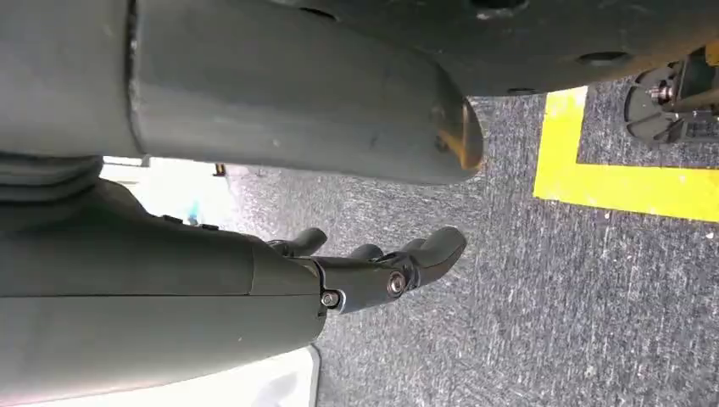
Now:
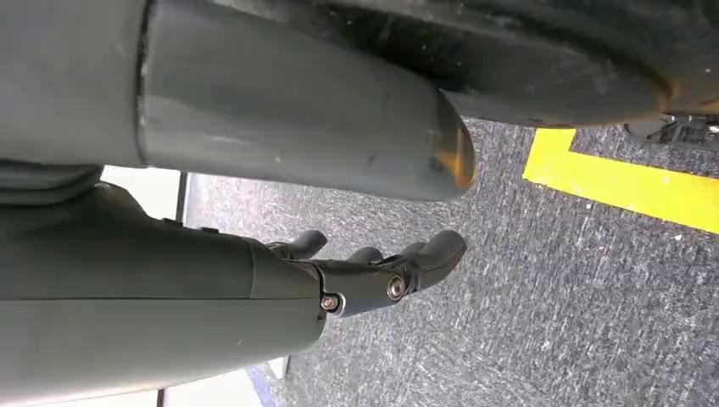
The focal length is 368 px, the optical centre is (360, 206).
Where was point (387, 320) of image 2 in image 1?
[414, 363]
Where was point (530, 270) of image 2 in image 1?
[557, 290]
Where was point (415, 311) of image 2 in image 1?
[443, 350]
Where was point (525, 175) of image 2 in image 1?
[535, 194]
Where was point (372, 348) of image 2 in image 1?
[402, 397]
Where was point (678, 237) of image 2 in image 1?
[710, 236]
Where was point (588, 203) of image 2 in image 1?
[606, 212]
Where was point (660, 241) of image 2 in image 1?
[691, 242]
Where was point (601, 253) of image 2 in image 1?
[630, 263]
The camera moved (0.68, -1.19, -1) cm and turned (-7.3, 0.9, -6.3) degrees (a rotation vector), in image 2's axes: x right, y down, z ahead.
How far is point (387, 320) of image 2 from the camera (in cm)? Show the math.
Match in image 1: (414, 363)
Lens distortion: small
With the camera's turn undone = (414, 363) rotated by (7.3, -0.9, 6.3) degrees = (392, 314)
Parallax in y = 314 - 320 = -6 px, too small to triangulate
Estimated depth ≈ 69.5 cm
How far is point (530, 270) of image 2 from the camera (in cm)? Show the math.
Match in image 1: (557, 290)
Lens distortion: small
With the camera's turn undone = (557, 290) rotated by (7.3, -0.9, 6.3) degrees = (538, 261)
Parallax in y = 261 - 270 = -9 px, too small to triangulate
Estimated depth ≈ 49.7 cm
